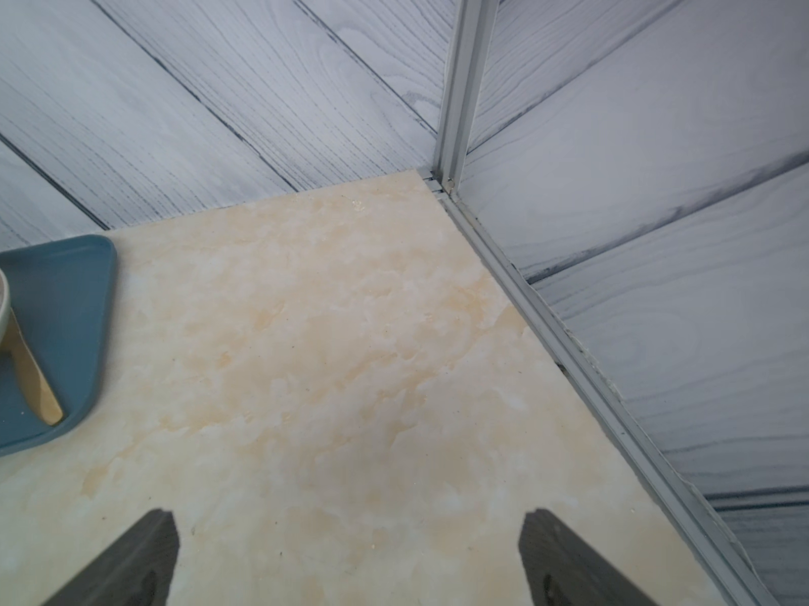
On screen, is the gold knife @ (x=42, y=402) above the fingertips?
Yes.
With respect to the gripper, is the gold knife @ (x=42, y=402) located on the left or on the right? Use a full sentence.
Horizontally, the gold knife @ (x=42, y=402) is offset from the gripper to the left.
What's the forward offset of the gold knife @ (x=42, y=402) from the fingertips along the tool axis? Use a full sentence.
The approach-axis offset between the TCP and the gold knife @ (x=42, y=402) is 13.5 centimetres.
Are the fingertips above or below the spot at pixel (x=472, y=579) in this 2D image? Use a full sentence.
In the 2D image, the fingertips are above the spot at pixel (x=472, y=579).
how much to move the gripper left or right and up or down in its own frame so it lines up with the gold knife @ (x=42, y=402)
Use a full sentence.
To center the gold knife @ (x=42, y=402) on the tool axis, the gripper moves 23.8 centimetres to the left and 8.0 centimetres down.
